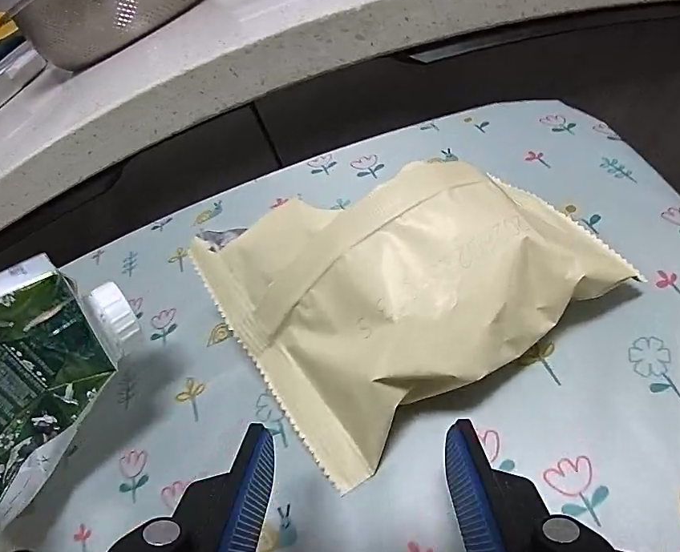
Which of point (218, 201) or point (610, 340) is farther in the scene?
point (218, 201)

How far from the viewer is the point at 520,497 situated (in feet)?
0.28

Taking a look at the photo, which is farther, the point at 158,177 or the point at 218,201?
the point at 158,177

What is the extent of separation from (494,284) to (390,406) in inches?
1.80

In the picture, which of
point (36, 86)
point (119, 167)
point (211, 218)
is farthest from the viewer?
point (36, 86)

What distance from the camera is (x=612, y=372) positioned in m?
0.14

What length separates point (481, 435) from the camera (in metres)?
0.15

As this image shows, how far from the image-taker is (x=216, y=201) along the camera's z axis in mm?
296

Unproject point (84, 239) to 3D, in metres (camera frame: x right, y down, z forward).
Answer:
(-0.204, -0.032, 0.362)

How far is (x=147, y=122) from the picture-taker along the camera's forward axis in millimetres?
315

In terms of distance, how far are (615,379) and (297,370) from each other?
10.6 cm

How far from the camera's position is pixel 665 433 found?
12.4 centimetres

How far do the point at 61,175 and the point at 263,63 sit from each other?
170 mm

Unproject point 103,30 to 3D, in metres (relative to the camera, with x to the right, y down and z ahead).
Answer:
(-0.243, -0.258, 0.427)

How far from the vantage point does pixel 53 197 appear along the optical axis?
0.34 meters

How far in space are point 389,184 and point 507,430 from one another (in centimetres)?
8.5

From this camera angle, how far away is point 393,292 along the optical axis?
135mm

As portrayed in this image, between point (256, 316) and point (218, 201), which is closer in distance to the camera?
point (256, 316)

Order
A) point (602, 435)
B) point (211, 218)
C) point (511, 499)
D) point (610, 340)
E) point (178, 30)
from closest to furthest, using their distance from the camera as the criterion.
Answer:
point (511, 499)
point (602, 435)
point (610, 340)
point (211, 218)
point (178, 30)

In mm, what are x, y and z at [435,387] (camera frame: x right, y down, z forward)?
(27, 32, 138)

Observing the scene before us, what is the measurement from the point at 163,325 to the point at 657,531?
223 millimetres

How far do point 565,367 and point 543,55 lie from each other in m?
0.28

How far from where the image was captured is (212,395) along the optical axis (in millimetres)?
193
